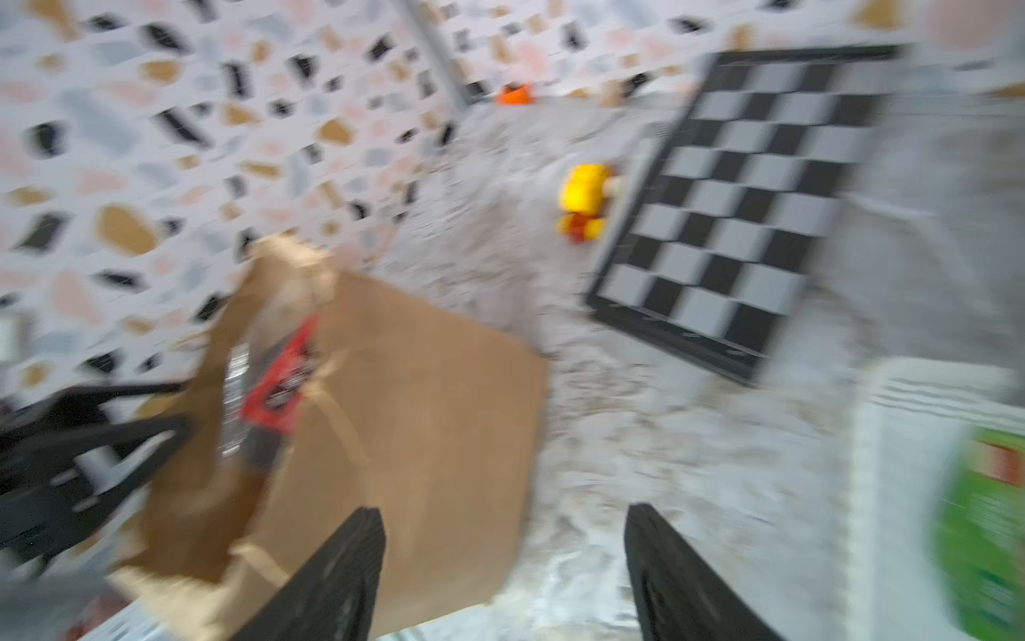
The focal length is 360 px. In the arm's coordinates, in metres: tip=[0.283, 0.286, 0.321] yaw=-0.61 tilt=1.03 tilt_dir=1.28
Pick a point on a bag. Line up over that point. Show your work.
Bag: pixel (422, 406)
Going straight down, the gripper lands at: (658, 525)
Offset right in the picture ~ -0.129 m
Offset up in the picture ~ 0.072 m
Picture right, in the arm's axes = (cos(yaw), sin(yaw)) = (cos(-0.61), sin(-0.61)) = (0.820, -0.573)
Picture up, in the arm's axes = (-sin(yaw), cos(yaw)) = (0.573, 0.820)
Move = offset right * picture right + offset up * picture up = -0.129 * (0.820, -0.573) + 0.072 * (0.573, 0.820) = (-0.065, 0.133) m
Goal = tip + move = (0.283, 0.286) + (-0.065, 0.133) = (0.218, 0.419) m
Distance to move = sqrt((-0.065)**2 + 0.133**2) = 0.148 m
Lined up before moving (within 0.02 m)? 0.148 >= 0.02, so no
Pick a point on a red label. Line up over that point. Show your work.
Red label: pixel (268, 406)
Going straight down, the gripper lands at: (658, 525)
Offset right in the picture ~ -0.258 m
Offset up in the picture ~ 0.077 m
Picture right, in the arm's axes = (cos(yaw), sin(yaw)) = (cos(-0.61), sin(-0.61)) = (0.820, -0.573)
Picture up, in the arm's axes = (-sin(yaw), cos(yaw)) = (0.573, 0.820)
Move = offset right * picture right + offset up * picture up = -0.258 * (0.820, -0.573) + 0.077 * (0.573, 0.820) = (-0.167, 0.211) m
Goal = tip + move = (0.283, 0.286) + (-0.167, 0.211) = (0.116, 0.497) m
Distance to move = sqrt((-0.167)**2 + 0.211**2) = 0.269 m
Lined up before moving (within 0.02 m)? 0.269 >= 0.02, so no
